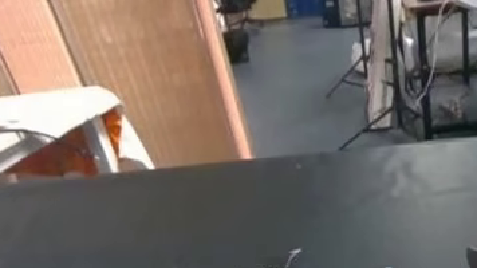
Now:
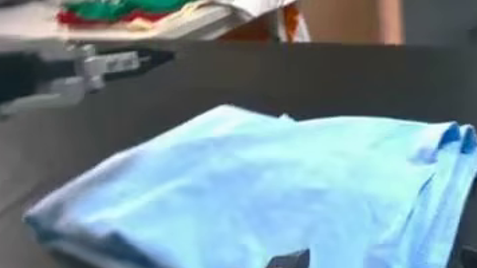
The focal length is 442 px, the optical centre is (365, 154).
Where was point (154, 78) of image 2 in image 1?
out of view
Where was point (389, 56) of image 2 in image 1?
[174, 185]
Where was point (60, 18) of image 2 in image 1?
out of view
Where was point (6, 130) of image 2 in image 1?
out of view
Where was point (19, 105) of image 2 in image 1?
out of view
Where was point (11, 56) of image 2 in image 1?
out of view
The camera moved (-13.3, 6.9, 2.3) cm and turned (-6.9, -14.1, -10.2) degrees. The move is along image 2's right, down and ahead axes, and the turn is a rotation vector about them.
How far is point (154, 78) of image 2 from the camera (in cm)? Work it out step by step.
Match in image 1: out of view, so can't triangulate
Estimated depth: about 61.5 cm
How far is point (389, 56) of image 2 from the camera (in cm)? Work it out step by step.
Match in image 1: (174, 185)
Lens distortion: small
Corrected for the turn = (174, 185) rotated by (6.9, 14.1, 10.2) degrees = (294, 109)
Disparity in x = 294 - 389 = -95 px
Pixels from centre = 294 - 365 = -71 px
Depth = (focal length * move right - pixels from centre * move ahead) / disparity = (442 * (-13.3) - (-71) * 2.3) / (-95) = (-5878.6 - (-163.3)) / (-95) = -5715.3 / (-95) = 60.2 cm
